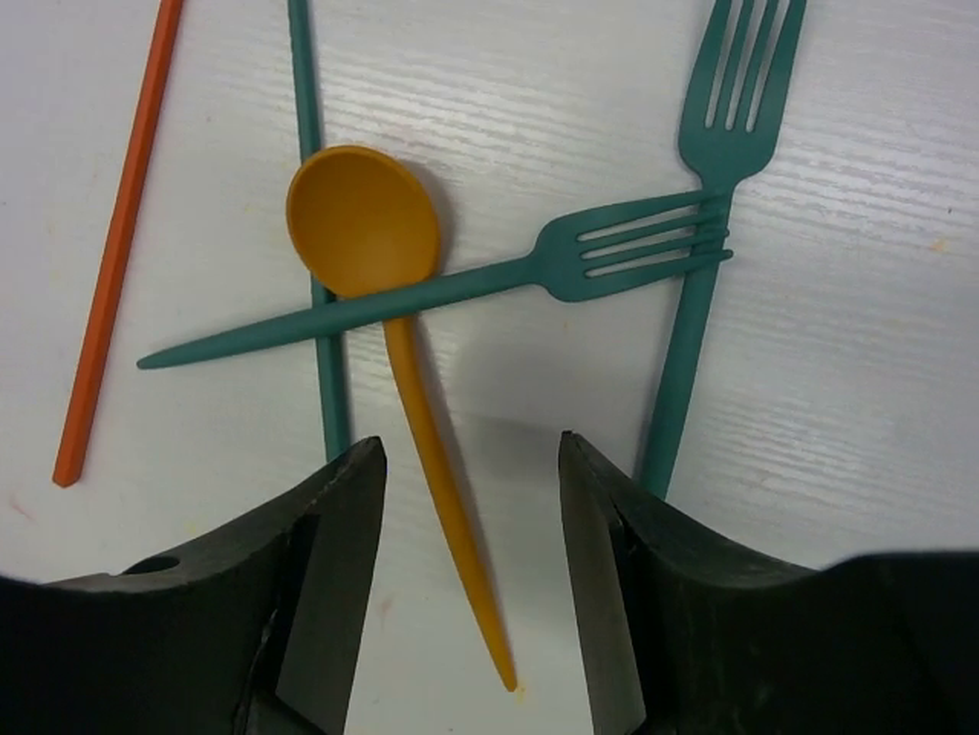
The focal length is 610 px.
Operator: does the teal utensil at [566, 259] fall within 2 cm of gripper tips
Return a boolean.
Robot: false
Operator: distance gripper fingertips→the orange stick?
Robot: about 15.8 cm
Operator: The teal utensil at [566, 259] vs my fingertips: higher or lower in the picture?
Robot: higher
